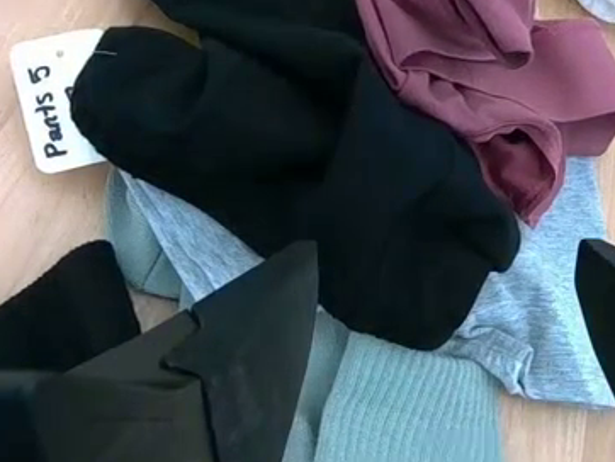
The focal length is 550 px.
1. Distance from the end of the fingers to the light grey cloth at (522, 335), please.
16 cm.
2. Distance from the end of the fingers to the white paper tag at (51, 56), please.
18 cm.
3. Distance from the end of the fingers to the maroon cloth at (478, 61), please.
13 cm.
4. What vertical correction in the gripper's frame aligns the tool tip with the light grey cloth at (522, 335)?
Down by 10 cm.
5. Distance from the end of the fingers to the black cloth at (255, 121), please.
9 cm.
